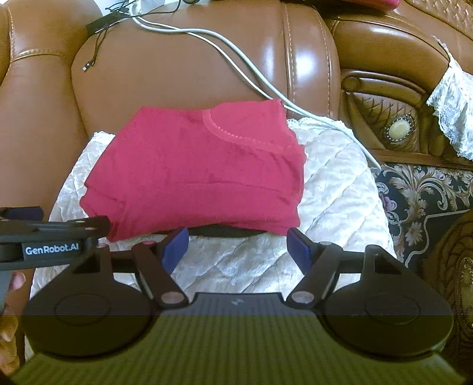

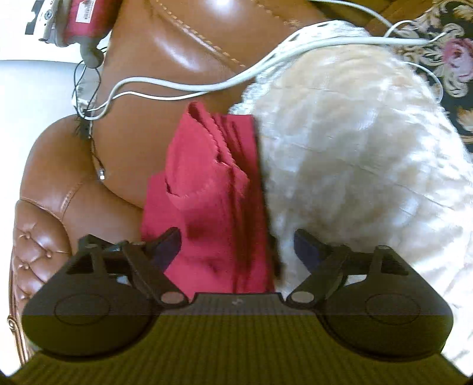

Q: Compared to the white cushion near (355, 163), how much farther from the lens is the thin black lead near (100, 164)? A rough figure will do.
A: Around 36 cm
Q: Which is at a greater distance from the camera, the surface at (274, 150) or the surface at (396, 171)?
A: The surface at (274, 150)
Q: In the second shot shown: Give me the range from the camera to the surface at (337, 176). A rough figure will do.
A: Around 13 cm
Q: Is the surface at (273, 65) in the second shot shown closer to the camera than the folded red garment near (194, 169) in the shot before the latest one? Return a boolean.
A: True
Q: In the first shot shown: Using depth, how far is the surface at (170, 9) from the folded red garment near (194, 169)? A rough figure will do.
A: Around 43 cm
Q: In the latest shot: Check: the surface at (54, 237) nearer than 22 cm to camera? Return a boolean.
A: False
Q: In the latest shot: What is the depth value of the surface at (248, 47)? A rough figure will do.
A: Around 18 cm
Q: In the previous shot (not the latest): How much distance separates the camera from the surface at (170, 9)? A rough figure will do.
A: Around 36 cm
